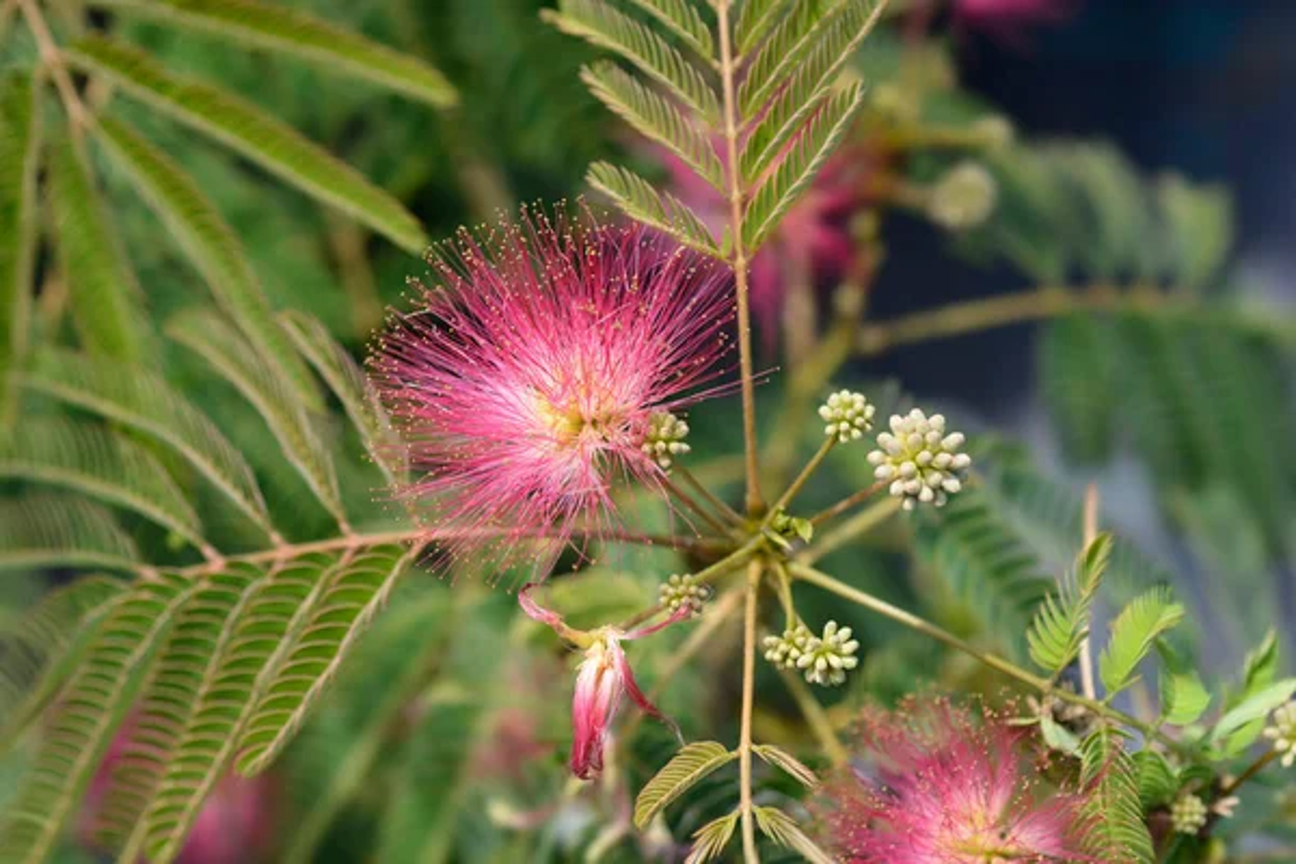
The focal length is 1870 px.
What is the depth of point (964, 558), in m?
0.34
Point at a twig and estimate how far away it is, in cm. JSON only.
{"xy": [1085, 642], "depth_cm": 28.3}
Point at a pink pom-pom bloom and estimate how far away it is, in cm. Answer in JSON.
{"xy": [547, 376], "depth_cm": 28.8}
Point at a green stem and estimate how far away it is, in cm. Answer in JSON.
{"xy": [975, 653], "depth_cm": 27.8}
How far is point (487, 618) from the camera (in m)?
0.43
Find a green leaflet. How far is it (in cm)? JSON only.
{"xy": [251, 137], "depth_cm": 35.1}
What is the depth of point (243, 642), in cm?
29.9
